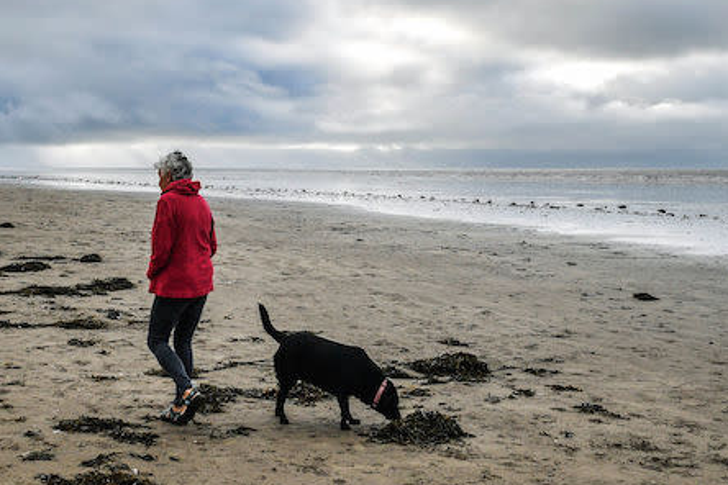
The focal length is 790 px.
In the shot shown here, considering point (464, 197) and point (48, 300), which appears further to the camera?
point (464, 197)

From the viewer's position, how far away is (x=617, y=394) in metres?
10.2

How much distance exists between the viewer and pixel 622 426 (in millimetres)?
8891

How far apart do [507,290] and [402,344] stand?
20.1ft

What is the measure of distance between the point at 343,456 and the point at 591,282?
1327 cm

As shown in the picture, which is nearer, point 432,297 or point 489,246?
point 432,297

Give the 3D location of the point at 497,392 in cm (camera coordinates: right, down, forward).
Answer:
(159, 176, 1009)

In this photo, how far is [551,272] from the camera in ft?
69.8

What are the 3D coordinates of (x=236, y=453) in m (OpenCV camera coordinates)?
(-1.18, 1.88, 7.51)

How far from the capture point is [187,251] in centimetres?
818

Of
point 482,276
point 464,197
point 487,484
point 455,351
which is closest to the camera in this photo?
point 487,484

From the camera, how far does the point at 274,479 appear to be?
6.91 meters

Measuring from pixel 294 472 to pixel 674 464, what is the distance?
11.5 ft

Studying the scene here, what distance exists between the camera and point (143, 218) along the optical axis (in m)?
33.6

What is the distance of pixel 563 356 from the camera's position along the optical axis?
12.2m

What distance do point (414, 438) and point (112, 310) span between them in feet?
23.7

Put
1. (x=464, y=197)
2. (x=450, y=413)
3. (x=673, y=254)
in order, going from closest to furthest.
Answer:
1. (x=450, y=413)
2. (x=673, y=254)
3. (x=464, y=197)

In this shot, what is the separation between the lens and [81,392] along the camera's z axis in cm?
894

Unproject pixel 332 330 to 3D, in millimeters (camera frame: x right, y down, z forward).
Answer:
(-551, 1365, 13210)

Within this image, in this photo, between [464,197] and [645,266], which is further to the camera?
[464,197]

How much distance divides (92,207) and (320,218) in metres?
11.7

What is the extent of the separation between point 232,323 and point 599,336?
604 centimetres

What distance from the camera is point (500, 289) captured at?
59.8 feet
